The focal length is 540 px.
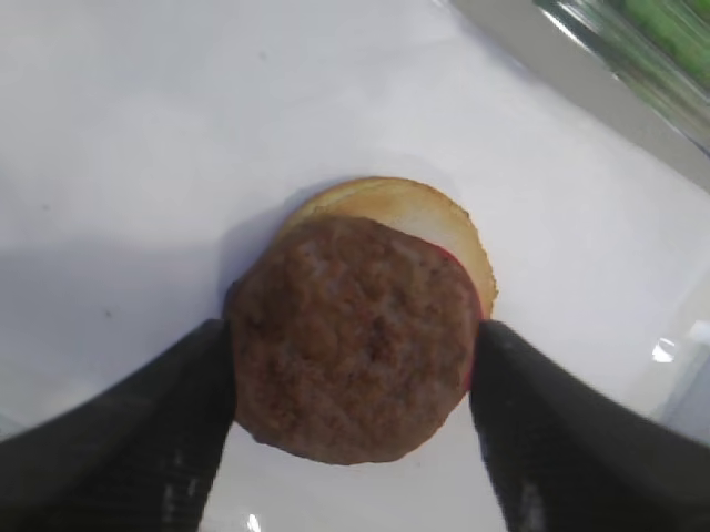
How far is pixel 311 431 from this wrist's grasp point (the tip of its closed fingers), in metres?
0.058

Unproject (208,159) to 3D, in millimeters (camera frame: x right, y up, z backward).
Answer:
(-56, 34, -204)

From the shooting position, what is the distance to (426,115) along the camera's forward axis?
0.222m

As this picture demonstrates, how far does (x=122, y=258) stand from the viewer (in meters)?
0.201

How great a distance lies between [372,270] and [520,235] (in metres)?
0.093

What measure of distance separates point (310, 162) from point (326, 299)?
67 mm

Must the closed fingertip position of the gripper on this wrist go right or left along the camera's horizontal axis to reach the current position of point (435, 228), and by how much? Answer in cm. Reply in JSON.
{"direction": "right", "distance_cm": 2.9}

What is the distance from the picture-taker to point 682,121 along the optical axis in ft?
0.708

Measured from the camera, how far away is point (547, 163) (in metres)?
0.237

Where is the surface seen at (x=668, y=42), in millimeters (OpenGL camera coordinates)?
(104, 70, -183)

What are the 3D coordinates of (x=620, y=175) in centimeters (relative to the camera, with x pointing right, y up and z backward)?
(11.8, 3.3, -24.5)

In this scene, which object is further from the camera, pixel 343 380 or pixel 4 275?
pixel 4 275

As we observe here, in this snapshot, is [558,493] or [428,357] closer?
[558,493]

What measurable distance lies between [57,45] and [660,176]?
0.252m

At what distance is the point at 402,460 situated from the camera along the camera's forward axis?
0.777 ft

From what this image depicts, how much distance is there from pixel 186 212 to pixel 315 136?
0.057 meters

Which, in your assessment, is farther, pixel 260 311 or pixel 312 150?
pixel 312 150

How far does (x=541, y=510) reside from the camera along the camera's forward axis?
8.4 centimetres

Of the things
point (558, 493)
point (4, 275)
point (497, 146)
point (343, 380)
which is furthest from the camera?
point (497, 146)

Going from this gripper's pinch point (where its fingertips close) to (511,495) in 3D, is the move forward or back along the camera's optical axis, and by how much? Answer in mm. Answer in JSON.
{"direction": "back", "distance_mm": 24}

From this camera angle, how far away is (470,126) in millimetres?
227

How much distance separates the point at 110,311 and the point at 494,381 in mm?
153

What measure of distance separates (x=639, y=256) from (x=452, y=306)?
12.2 centimetres

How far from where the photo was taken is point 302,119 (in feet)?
0.689

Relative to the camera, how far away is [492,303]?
8.51 inches

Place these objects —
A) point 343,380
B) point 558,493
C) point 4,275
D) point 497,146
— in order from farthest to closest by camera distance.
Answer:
1. point 497,146
2. point 4,275
3. point 343,380
4. point 558,493

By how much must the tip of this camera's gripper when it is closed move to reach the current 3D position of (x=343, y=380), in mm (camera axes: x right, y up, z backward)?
(-4, -16, -47)
